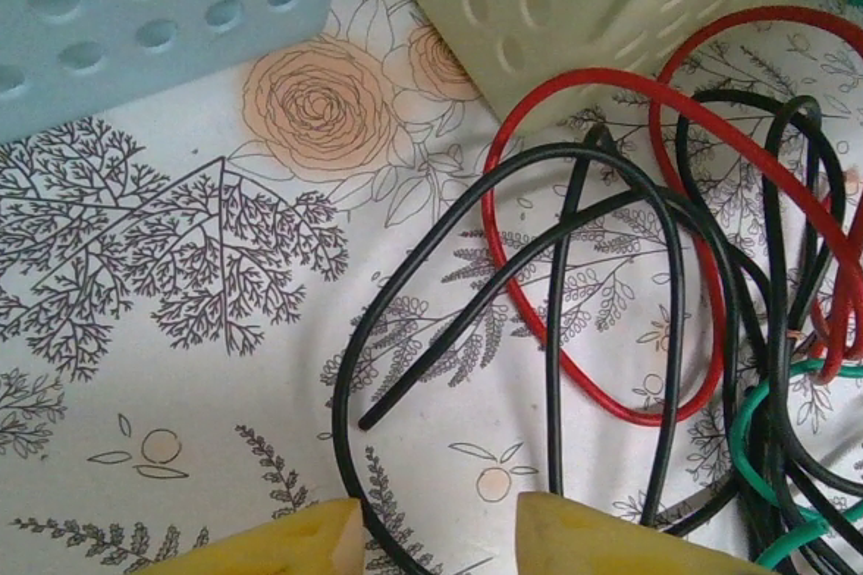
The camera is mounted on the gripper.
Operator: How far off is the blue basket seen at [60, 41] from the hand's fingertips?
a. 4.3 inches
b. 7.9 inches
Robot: a
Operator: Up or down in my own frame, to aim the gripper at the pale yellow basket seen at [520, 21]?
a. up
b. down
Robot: a
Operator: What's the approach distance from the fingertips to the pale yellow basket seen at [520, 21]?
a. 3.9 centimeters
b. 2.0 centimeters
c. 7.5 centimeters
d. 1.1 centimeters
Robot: c
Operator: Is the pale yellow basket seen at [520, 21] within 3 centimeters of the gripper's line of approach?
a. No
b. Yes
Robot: a
